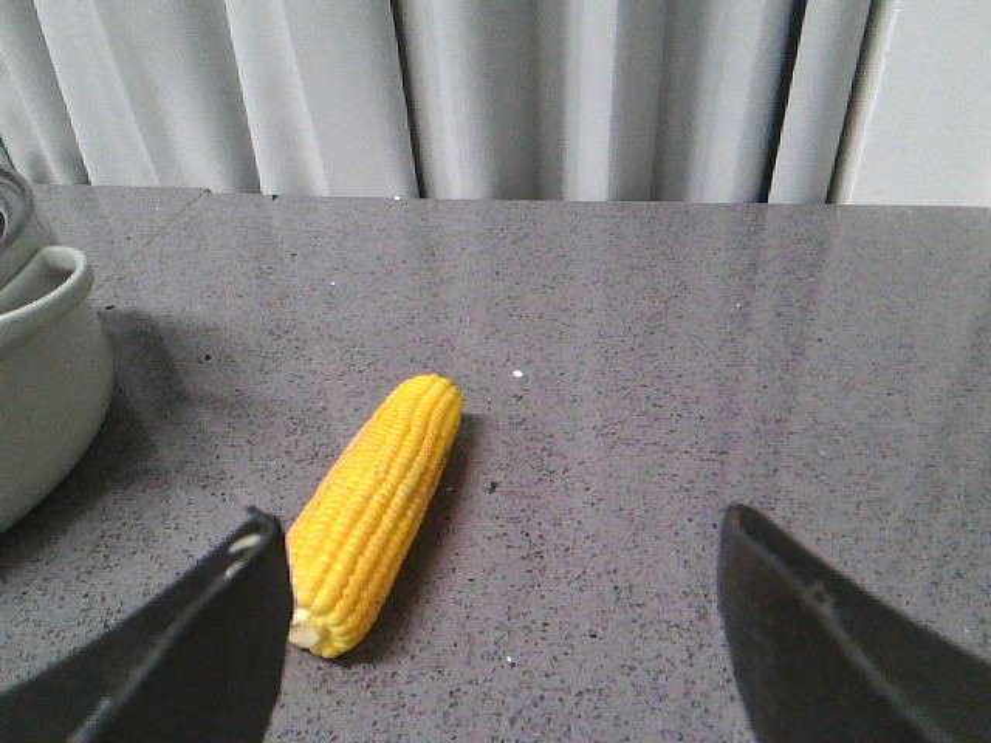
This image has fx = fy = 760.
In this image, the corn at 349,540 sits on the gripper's left.
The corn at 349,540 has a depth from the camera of 31.2 centimetres.
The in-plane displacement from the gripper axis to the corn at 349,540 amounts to 6.1 centimetres left and 11.0 centimetres down.
